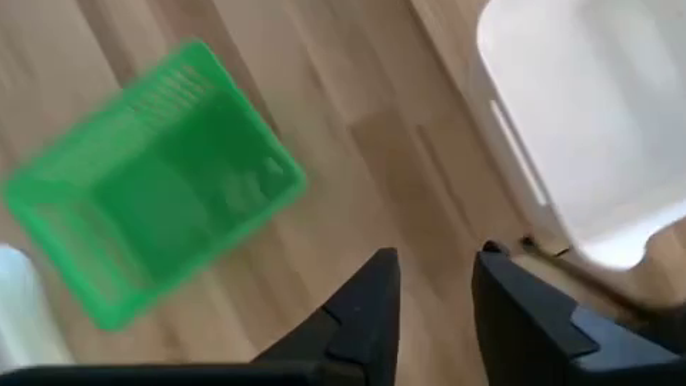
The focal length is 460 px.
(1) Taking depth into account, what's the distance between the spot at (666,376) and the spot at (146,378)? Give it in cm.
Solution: 4.5
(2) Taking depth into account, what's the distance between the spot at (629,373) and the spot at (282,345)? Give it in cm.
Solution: 4.3
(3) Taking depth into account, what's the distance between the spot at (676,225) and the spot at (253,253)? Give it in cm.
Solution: 30.9
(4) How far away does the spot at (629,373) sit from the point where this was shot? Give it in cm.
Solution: 4.7
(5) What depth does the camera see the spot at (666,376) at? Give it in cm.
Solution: 4.0
